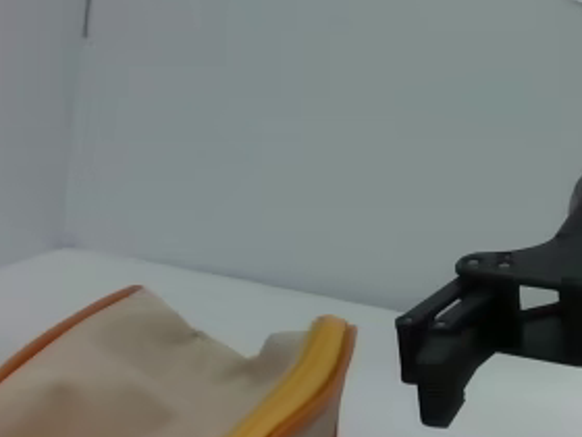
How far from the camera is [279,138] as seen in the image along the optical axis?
0.891m

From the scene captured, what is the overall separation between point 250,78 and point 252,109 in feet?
0.073

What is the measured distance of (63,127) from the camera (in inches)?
35.76

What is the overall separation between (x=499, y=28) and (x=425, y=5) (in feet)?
0.170

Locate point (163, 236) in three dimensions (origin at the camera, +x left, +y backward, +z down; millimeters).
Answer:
(94, -929, 13)

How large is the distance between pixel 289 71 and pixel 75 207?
0.195m

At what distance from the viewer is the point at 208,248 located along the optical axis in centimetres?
92.3

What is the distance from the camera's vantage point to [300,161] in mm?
891

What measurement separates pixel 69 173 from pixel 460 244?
291mm

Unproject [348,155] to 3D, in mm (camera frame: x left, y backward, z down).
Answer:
(-40, -881, -44)

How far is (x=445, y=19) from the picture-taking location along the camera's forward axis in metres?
0.846

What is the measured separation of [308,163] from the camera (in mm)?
890

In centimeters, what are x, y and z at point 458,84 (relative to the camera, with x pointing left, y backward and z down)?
(-11.2, -85.0, -9.0)

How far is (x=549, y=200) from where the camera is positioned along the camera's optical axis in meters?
0.841

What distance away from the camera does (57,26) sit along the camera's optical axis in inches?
34.04

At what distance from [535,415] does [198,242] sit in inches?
12.29

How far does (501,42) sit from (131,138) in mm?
273

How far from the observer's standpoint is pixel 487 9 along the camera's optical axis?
83.8cm
